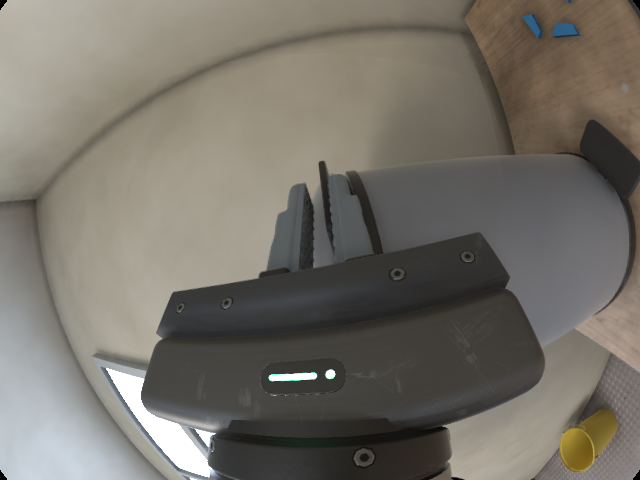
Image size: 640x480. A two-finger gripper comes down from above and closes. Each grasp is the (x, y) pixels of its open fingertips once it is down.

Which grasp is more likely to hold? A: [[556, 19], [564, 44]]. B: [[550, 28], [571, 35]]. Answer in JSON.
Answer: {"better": "A", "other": "finger_hits_object"}

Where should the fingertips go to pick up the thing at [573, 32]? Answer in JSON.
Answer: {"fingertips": [[561, 16], [567, 44]]}

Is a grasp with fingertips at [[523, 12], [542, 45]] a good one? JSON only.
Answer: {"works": true}

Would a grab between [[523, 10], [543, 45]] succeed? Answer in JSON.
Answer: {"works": true}

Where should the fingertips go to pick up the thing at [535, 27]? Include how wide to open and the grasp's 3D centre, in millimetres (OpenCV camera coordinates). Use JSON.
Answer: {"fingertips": [[522, 9], [546, 44]], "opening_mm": 77, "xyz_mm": [322, -321, 138]}

